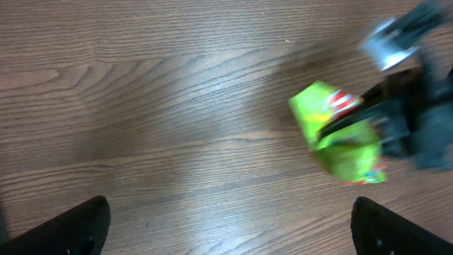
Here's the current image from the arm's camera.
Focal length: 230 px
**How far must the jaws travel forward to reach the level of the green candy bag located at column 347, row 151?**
138 millimetres

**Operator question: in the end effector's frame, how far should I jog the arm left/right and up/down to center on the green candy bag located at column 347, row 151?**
128 millimetres right, then 58 millimetres down

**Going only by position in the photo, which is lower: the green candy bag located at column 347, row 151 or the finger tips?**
the finger tips

